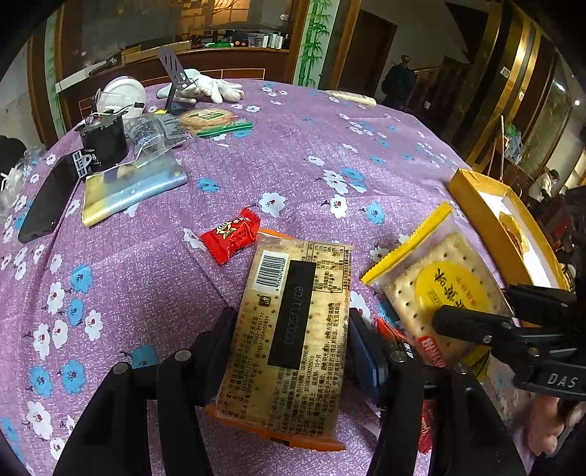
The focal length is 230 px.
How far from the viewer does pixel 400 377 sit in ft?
0.20

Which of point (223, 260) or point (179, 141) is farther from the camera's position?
point (179, 141)

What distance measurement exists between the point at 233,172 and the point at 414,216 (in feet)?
0.62

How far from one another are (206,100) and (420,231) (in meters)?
0.38

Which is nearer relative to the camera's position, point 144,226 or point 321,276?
point 321,276

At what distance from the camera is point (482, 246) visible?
217 millimetres

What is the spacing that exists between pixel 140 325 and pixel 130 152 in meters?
0.21

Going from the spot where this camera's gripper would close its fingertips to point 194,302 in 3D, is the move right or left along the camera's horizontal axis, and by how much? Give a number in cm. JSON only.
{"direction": "left", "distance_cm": 5.6}

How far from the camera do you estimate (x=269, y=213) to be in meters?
0.17

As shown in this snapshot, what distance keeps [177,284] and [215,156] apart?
0.481 ft

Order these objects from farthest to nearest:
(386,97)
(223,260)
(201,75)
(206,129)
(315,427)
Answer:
1. (386,97)
2. (201,75)
3. (206,129)
4. (223,260)
5. (315,427)

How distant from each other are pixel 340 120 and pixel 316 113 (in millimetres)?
43

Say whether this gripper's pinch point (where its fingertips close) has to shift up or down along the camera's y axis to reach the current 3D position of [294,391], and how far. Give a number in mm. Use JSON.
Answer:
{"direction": "down", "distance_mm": 26}

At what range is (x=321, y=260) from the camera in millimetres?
126

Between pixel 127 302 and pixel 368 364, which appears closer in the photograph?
pixel 368 364

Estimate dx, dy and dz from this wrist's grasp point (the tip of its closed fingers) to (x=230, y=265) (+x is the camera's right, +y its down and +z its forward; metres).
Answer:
(-0.038, -0.027, 0.011)

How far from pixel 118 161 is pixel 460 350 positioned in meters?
0.36

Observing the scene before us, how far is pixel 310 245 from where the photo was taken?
0.435 feet

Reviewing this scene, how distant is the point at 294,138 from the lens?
0.866 ft

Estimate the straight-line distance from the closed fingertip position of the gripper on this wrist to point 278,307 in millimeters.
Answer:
23

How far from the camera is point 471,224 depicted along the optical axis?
0.24 metres

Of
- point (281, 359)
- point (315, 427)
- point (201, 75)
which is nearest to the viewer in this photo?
point (315, 427)

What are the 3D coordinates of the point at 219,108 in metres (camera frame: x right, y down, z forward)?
(-0.112, -0.232, 0.296)

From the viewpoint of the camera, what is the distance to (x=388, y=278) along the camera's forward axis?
0.14m

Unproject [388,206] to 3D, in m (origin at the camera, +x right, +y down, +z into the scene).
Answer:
(0.097, -0.045, 0.203)

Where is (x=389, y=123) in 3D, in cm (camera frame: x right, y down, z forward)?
(22.1, -28.5, 40.4)

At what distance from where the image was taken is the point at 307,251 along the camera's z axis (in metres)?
0.13
